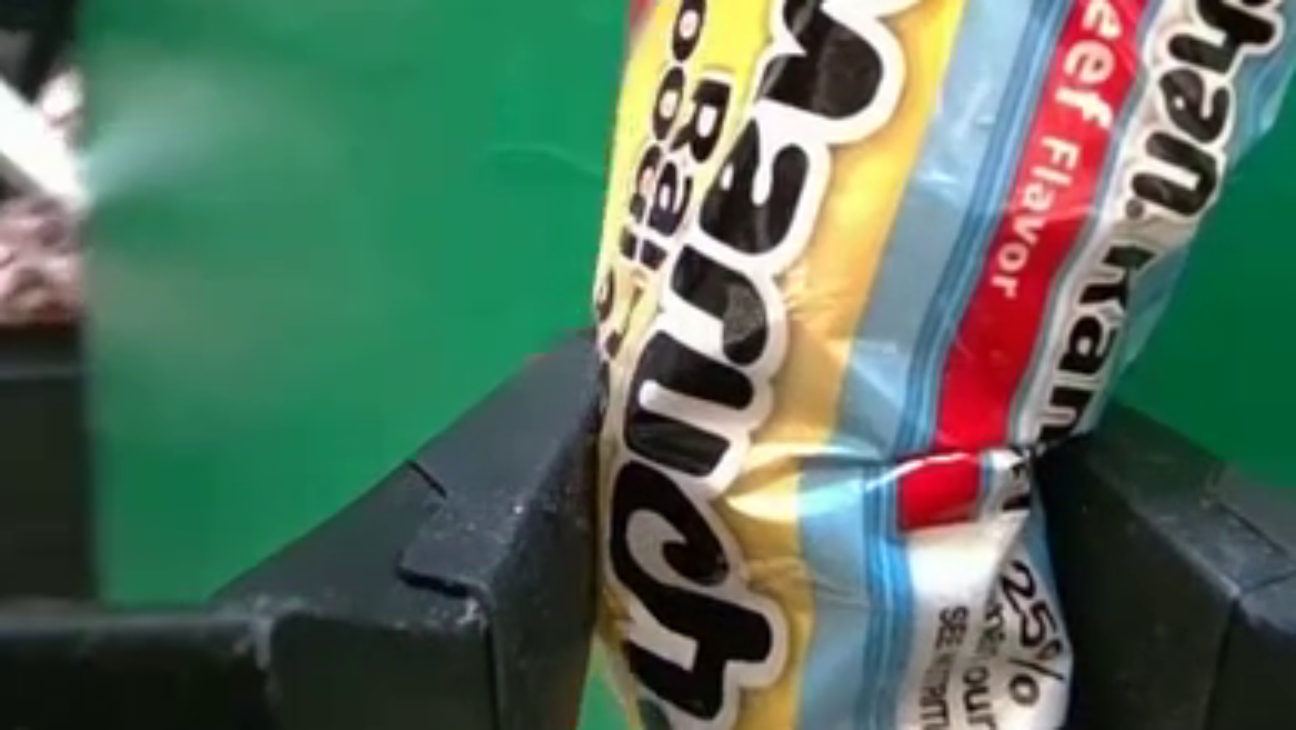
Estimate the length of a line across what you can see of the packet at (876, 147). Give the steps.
Real size ~ 4.7 cm
Edges: (626, 62), (1185, 252)
Size in pixels = sqrt((1185 - 626)**2 + (252 - 62)**2) = 590 px
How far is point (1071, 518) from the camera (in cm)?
7.8
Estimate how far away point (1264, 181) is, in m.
0.12
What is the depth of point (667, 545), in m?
0.08
